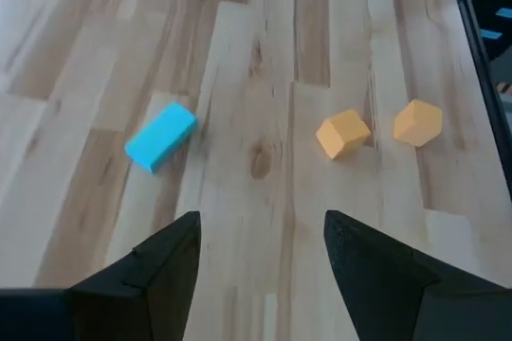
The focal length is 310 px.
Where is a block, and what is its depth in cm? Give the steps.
Position in the image: (159, 137)
Edges: (135, 162), (186, 110)
Size in the image = √((186 − 135)² + (162 − 110)²) = 73 px
Physical size ≈ 6.2 cm
Depth = focal length × physical size / size in the image = 310 × 6.2 / 73 = 26.3 cm
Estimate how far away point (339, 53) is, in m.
0.344
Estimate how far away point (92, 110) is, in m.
0.273
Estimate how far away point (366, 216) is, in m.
0.268
